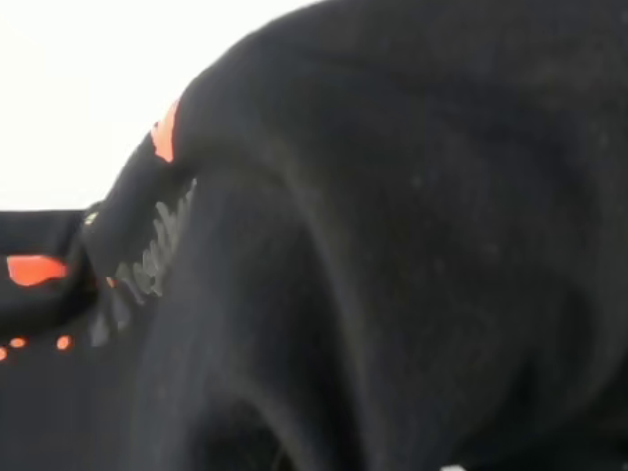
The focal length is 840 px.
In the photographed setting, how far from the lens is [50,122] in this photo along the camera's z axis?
0.424m

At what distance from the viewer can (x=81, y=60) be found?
436 millimetres

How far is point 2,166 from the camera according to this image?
0.414 m

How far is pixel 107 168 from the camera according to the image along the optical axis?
420 mm

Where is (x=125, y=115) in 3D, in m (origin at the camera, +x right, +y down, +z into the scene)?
(-0.095, -0.061, 0.430)

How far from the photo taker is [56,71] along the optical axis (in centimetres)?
43.3

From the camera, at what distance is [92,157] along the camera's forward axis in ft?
1.380

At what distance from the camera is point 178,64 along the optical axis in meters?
0.443

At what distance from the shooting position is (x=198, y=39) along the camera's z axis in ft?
1.474

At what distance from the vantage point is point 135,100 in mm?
433
